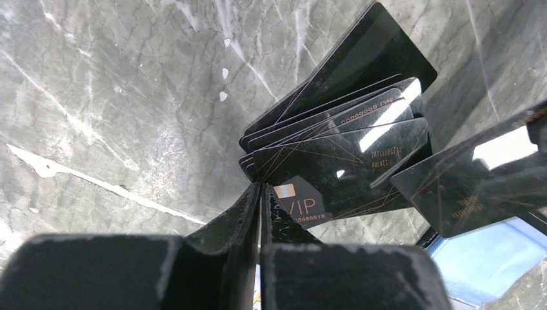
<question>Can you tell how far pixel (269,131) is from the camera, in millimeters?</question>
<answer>142 mm</answer>
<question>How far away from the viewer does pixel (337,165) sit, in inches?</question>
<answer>5.5 in</answer>
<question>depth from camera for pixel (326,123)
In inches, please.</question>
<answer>5.3 in</answer>
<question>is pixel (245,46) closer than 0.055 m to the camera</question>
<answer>No</answer>
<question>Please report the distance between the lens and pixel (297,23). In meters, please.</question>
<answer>0.127 m</answer>
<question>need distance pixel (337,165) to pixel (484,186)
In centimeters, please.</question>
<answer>6.4 cm</answer>
